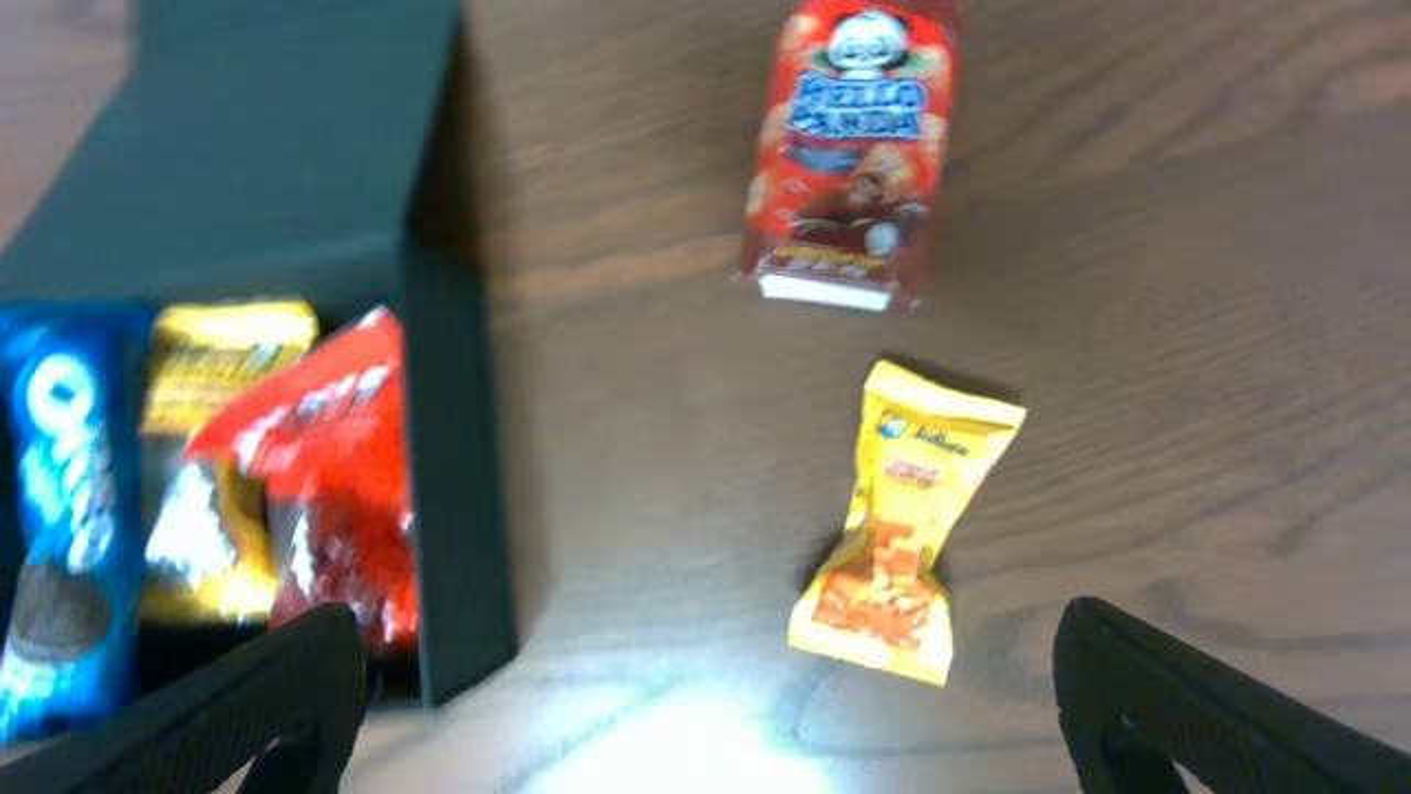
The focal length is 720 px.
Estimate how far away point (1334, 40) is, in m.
0.311
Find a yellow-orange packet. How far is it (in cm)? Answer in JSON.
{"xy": [938, 431], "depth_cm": 29.8}
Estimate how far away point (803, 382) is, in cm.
33.0
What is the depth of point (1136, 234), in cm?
31.5
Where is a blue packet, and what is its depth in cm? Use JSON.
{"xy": [71, 345], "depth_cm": 30.0}
